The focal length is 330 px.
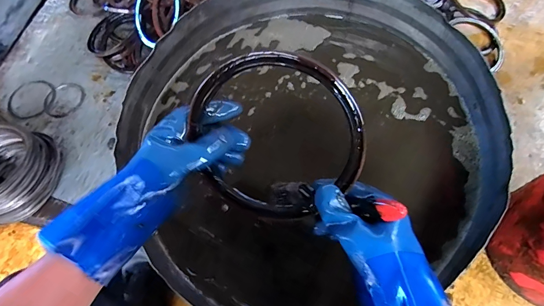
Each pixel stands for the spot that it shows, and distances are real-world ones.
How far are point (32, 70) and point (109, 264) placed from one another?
95.7cm

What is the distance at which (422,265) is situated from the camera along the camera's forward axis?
32.5cm

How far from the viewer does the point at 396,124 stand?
0.560 meters

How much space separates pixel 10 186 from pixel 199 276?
20.95 inches

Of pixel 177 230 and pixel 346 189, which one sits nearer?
pixel 346 189

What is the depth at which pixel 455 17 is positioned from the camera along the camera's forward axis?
1035 millimetres

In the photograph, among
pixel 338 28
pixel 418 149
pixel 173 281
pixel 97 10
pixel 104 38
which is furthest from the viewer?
pixel 97 10

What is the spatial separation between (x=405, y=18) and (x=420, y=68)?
92 millimetres

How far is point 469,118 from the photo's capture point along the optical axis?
1.820 ft

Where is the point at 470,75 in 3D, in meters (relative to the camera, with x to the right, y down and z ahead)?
(0.317, -0.124, 0.534)

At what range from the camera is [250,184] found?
562 millimetres

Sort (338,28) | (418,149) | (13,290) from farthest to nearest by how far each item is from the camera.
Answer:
1. (338,28)
2. (418,149)
3. (13,290)

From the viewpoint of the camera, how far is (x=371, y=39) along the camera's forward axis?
0.677 metres

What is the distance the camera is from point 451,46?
1.800 ft

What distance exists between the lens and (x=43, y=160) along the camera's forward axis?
78.2cm

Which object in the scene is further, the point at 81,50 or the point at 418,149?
the point at 81,50

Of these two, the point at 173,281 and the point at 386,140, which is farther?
the point at 386,140

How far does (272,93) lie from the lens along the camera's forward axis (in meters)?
0.597

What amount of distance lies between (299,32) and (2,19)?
44.17 inches

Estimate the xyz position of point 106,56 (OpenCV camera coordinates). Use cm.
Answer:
(-48.3, -28.0, 97.3)

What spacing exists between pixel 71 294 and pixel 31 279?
37 mm

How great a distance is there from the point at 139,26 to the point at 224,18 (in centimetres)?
46.4

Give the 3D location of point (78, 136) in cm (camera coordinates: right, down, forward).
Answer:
(-52.3, -4.5, 90.7)
